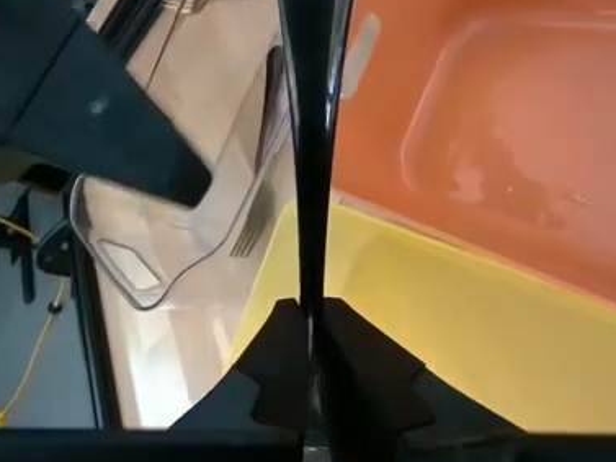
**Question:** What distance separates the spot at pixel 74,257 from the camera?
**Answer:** 56.7 cm

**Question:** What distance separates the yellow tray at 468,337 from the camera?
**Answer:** 28.3 cm

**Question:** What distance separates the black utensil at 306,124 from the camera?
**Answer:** 8.1 cm

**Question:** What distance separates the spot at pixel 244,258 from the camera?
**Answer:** 40.8 cm

